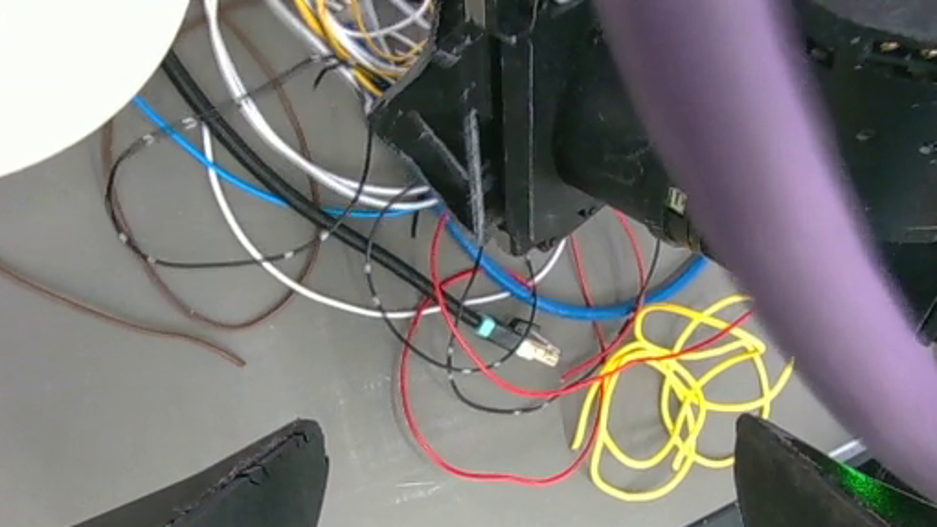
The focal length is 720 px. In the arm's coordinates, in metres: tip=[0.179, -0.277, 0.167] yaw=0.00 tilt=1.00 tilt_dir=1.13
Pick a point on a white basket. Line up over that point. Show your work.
White basket: at (57, 0)
Spot straight below the gripper: (314, 389)
Gap right in the picture ≈ -0.083 m
Gap up in the picture ≈ 0.127 m
Picture right, in the arm's axes = (cos(yaw), sin(yaw)) = (cos(0.00), sin(0.00)) = (1.000, 0.000)
Picture up, in the arm's axes = (-sin(yaw), cos(yaw)) = (0.000, 1.000)
Move = gap right * picture right + gap up * picture up = -0.083 * (1.000, 0.000) + 0.127 * (0.000, 1.000) = (-0.083, 0.127) m
Goal = tip + move = (0.179, -0.277) + (-0.083, 0.127) = (0.096, -0.150) m
Distance to move = sqrt((-0.083)^2 + 0.127^2) = 0.152 m
Lined up already (within 0.02 m)? 0.152 >= 0.02, so no
